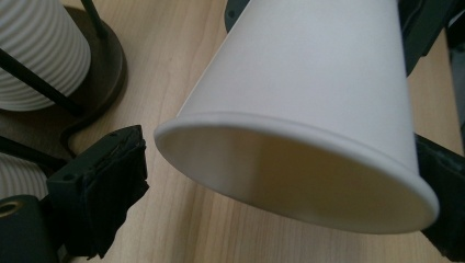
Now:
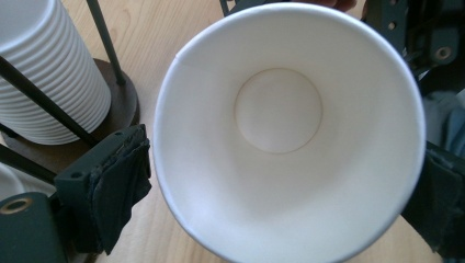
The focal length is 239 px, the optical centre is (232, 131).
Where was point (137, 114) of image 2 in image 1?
[124, 72]
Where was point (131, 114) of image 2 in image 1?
[116, 73]
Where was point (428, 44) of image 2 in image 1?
moved
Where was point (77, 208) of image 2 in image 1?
on the gripper
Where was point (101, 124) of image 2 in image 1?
[81, 85]
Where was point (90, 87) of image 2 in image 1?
[57, 35]
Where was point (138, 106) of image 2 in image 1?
[125, 64]
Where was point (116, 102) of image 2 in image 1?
[98, 59]
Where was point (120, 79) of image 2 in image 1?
[100, 31]
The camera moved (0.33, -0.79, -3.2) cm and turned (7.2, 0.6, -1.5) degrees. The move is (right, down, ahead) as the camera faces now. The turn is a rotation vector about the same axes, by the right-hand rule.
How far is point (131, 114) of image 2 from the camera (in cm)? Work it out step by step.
In image 1: (116, 73)
Lens distortion: small
With the camera's turn undone = (116, 73) rotated by (-7.2, -0.6, 1.5) degrees = (117, 101)
Parallax in x = 117 - 131 = -14 px
Pixels from centre = 117 - 232 = -115 px
Depth = (focal length * move right - pixels from centre * move ahead) / parallax = (239 * 0.33 - (-115) * (-3.2)) / (-14) = (78.87 - 368) / (-14) = -289.13 / (-14) = 20.7 cm
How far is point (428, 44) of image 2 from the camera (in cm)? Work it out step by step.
In image 1: it moved, so can't triangulate
Estimated depth: about 10.9 cm
